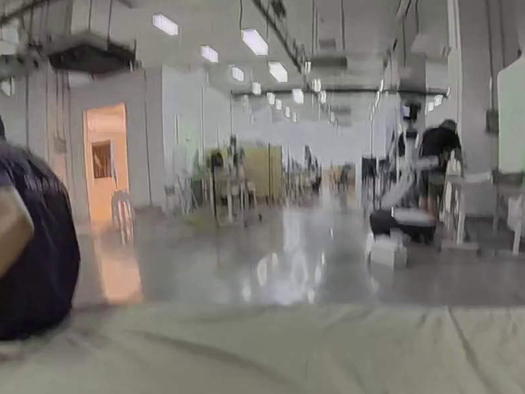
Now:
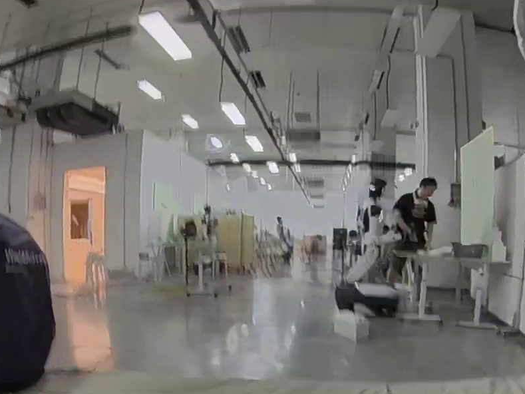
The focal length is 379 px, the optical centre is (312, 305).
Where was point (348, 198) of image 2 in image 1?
[376, 127]
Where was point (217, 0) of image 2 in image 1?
out of view
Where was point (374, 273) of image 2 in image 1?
[409, 200]
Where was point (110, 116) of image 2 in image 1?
[126, 54]
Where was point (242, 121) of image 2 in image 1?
[264, 50]
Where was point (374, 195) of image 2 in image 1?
[408, 119]
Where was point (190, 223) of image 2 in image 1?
[216, 154]
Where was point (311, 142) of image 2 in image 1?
[338, 70]
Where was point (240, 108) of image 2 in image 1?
[262, 36]
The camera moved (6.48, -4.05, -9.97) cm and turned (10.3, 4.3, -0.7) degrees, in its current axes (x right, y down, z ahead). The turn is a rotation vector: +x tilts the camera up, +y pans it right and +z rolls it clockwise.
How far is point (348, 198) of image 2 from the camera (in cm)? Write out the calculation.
Match in image 1: (376, 127)
Lens distortion: too large to triangulate
Depth by eye ≈ 693.5 cm
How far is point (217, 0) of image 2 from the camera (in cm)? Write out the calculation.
Match in image 1: out of view, so can't triangulate
Depth by eye ≈ 282.3 cm
